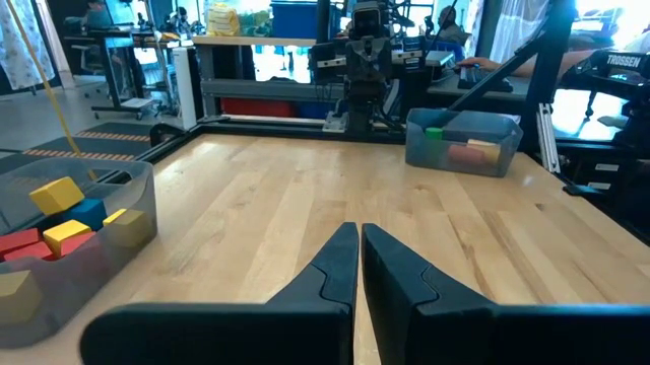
Left/right offset of the blue block at pixel (86, 212) with respect to the end effector?
A) left by 29.2cm B) right by 29.2cm
A) left by 29.2cm
Which way, and how far, should the hand shift sideways to be centered on the yellow block at pixel (55, 197)?
A) left by 31.8cm B) right by 31.8cm
A) left by 31.8cm
How much approach distance remains between the fingertips and the blue block at pixel (86, 212)?
A) 24.9cm B) 12.1cm
A) 24.9cm
Determine the axial distance between the fingertips and the yellow block at pixel (55, 197).
A) 24.3cm B) 46.7cm C) 173.1cm D) 89.9cm
A) 24.3cm
